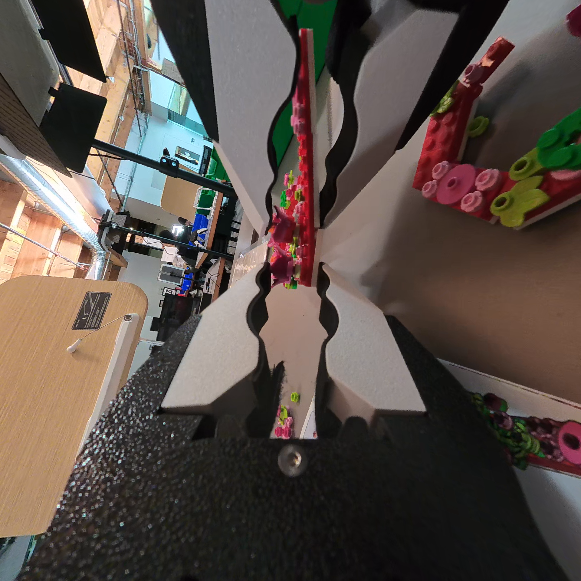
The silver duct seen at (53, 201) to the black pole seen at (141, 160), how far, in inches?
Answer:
A string stretched from the silver duct seen at (53, 201) to the black pole seen at (141, 160) would measure 166.1 in.
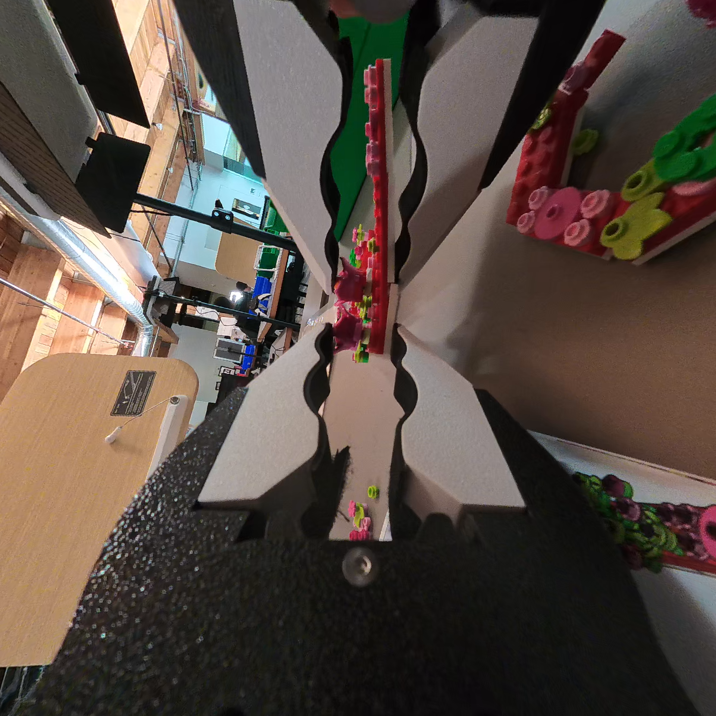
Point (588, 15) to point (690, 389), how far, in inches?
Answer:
A string stretched from point (588, 15) to point (690, 389) would measure 3.5 in.
